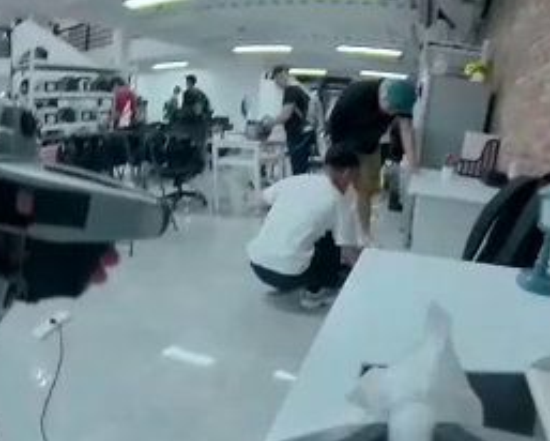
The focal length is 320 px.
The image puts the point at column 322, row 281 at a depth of 1.86 metres.
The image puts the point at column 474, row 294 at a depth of 0.40 metres.
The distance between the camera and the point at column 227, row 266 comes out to 2.40 metres.
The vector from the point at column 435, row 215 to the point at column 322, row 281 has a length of 0.80 metres.
